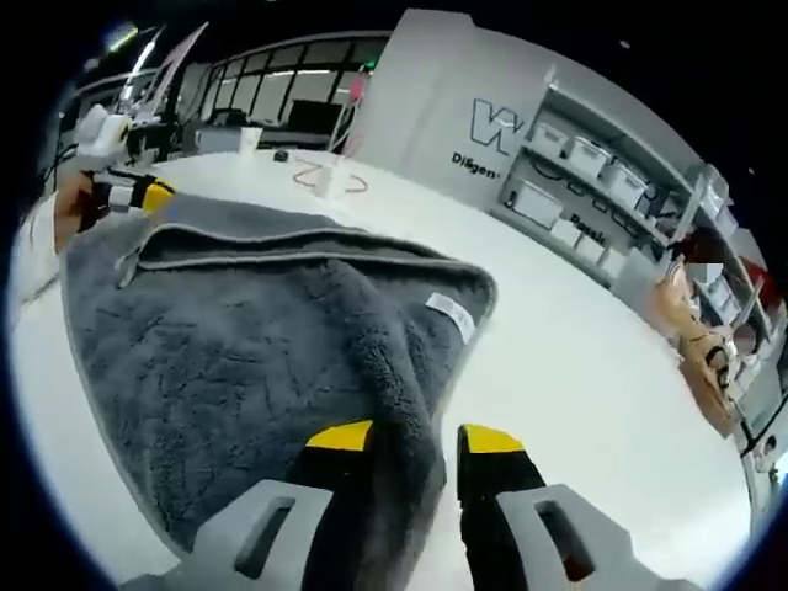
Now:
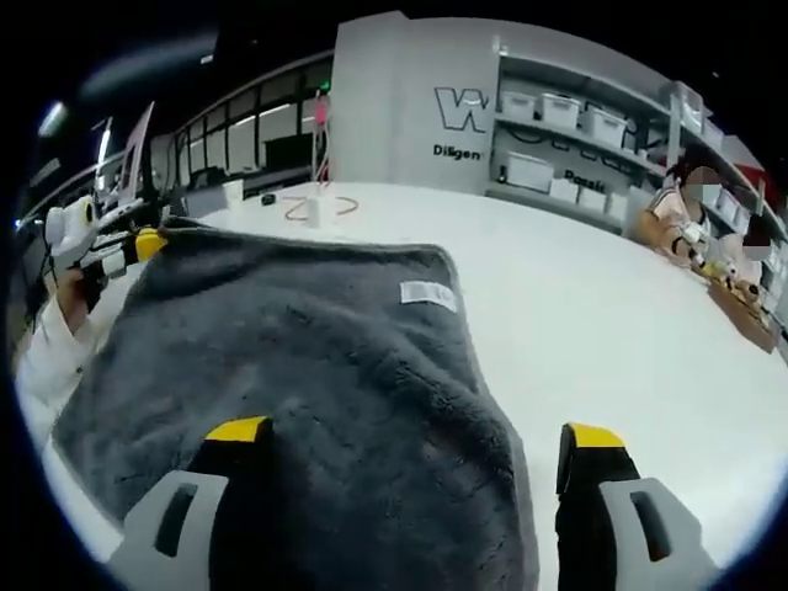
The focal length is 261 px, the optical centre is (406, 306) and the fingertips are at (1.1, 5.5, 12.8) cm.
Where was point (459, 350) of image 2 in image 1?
[444, 374]
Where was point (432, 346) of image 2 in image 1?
[420, 353]
